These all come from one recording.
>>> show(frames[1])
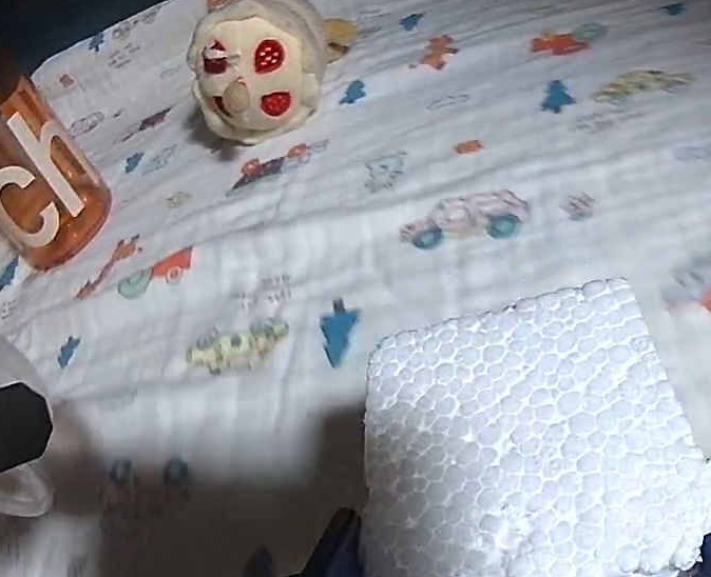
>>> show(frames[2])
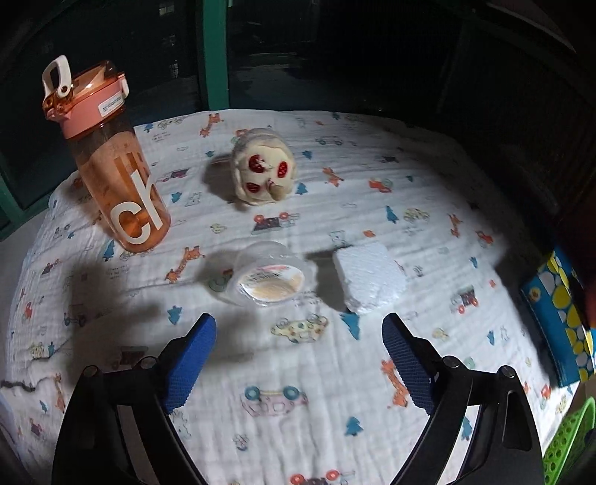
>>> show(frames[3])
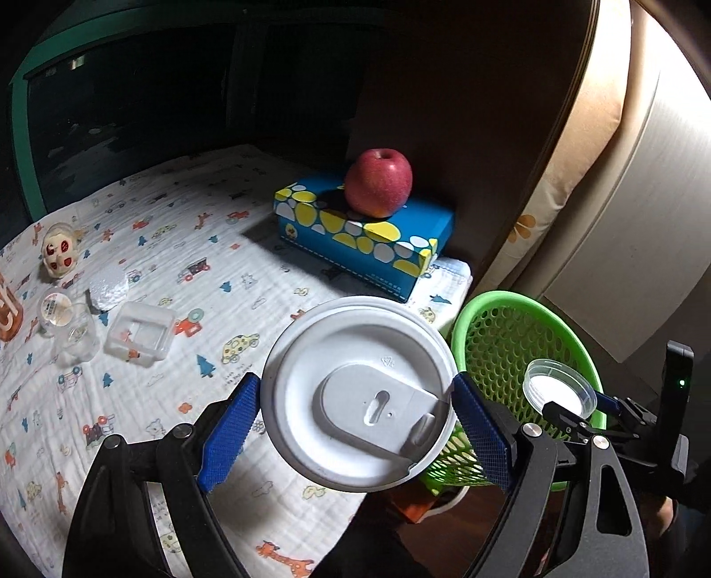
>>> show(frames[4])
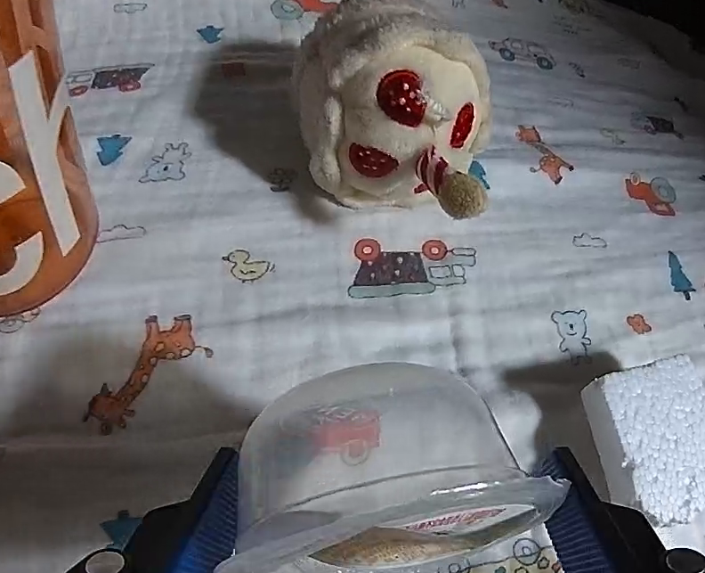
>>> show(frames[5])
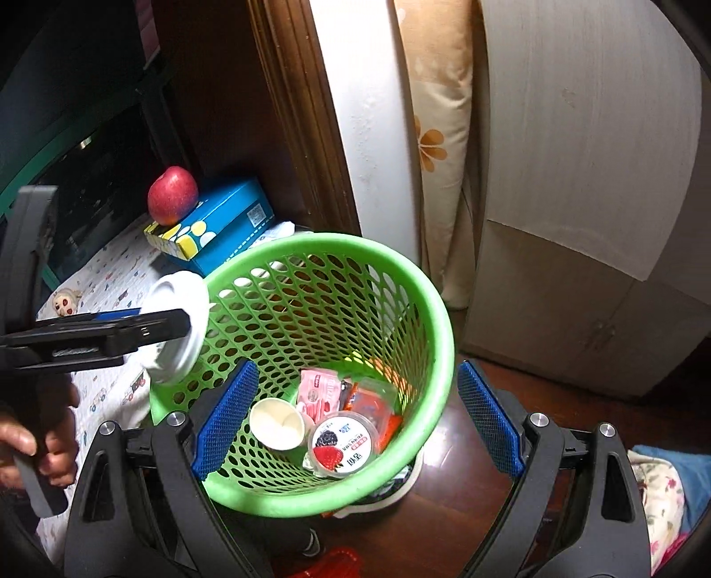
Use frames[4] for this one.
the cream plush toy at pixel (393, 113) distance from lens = 7.5 in
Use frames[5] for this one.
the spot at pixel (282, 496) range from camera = 4.9 in
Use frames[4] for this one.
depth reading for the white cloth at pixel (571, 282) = 9.5 in
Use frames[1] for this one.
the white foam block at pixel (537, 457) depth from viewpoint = 4.1 in
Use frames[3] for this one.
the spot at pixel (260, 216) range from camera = 17.5 in
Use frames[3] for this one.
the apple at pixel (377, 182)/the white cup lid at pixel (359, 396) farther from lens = The apple
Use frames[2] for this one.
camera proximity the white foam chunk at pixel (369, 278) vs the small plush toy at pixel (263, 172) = The white foam chunk
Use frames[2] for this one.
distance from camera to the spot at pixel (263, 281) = 7.5 in
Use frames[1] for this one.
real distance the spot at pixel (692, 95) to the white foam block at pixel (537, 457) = 9.7 in
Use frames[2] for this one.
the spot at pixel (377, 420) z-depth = 6.0 in
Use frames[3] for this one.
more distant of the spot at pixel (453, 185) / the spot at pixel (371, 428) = The spot at pixel (453, 185)
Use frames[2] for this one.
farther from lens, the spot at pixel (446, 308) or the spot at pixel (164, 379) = The spot at pixel (446, 308)
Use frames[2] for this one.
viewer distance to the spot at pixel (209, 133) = 13.6 in
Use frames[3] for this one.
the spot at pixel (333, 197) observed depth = 14.0 in
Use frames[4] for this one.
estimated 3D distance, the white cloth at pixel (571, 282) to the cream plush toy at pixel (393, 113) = 4.7 in
